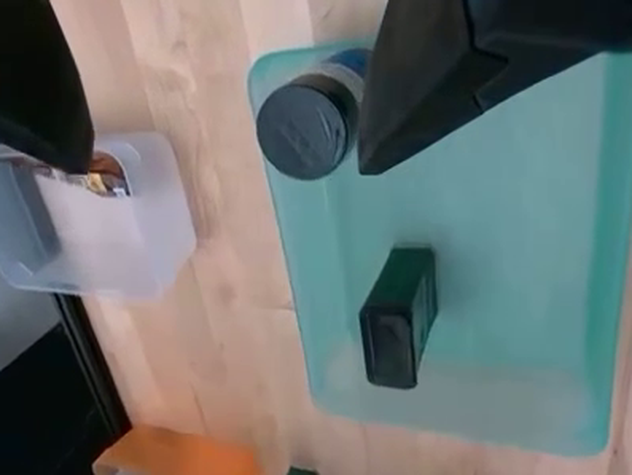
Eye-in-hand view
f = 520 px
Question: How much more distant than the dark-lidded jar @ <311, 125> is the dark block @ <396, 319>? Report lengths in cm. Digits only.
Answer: 7.1

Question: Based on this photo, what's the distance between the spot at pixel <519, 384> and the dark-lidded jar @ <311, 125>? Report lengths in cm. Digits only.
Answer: 25.3

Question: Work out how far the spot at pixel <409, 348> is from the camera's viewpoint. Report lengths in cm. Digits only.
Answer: 30.4

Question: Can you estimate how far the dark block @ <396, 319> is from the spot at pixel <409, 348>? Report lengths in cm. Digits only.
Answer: 2.1

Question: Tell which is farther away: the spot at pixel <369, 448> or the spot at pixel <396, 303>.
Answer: spot at pixel <369, 448>

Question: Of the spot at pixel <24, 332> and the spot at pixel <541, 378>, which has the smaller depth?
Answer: spot at pixel <541, 378>

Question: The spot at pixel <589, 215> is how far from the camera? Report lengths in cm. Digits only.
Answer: 31.7

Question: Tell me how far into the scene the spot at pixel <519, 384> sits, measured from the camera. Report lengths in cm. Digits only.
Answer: 36.9

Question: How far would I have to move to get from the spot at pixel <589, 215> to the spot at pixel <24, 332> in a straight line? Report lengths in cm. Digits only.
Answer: 240.0

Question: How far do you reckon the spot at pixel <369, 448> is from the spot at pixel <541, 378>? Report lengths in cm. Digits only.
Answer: 18.2

